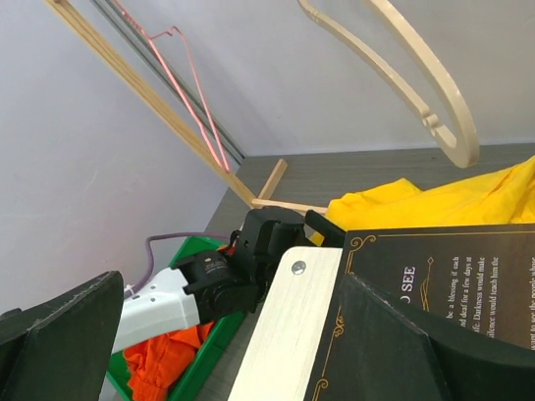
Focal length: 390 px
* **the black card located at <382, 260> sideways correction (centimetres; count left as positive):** -9.6
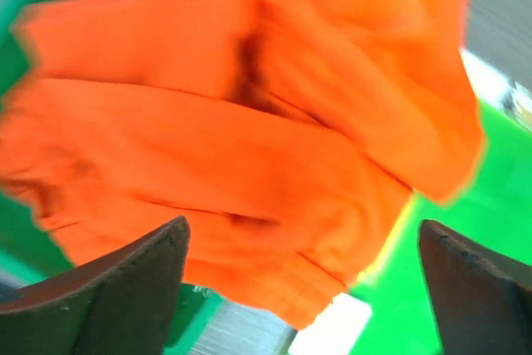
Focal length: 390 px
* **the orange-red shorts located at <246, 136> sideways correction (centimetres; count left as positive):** +3.8
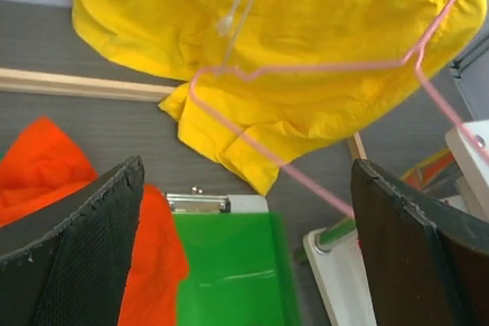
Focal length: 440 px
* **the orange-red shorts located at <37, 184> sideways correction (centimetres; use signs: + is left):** +24.5
